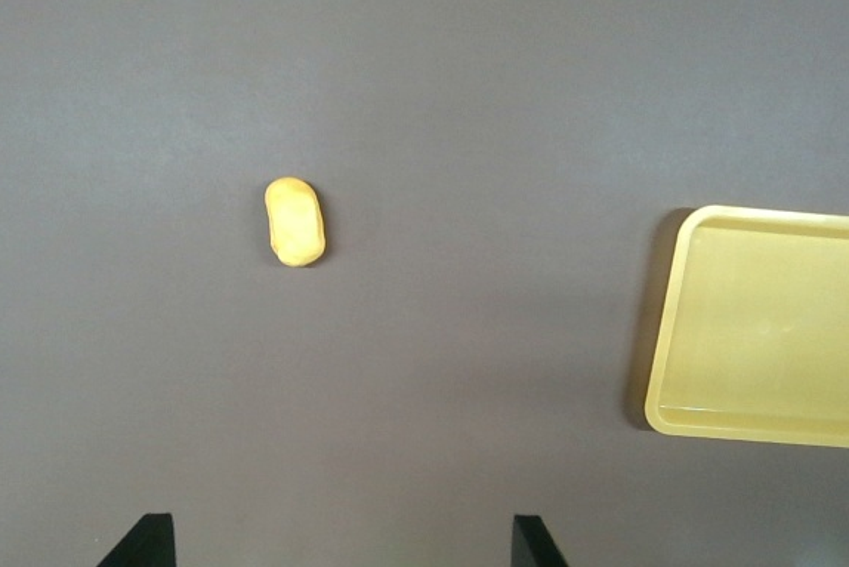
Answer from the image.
Prompt: What's your best estimate of how long the potato is? [mm] Just the number.
Response: 95

Prompt: In the real world, how wide is the potato? [mm] Just the number.
Response: 57

Prompt: Distance between the tray at (x=760, y=323) and the potato at (x=295, y=221) please
[mm] Just the number.
Response: 545

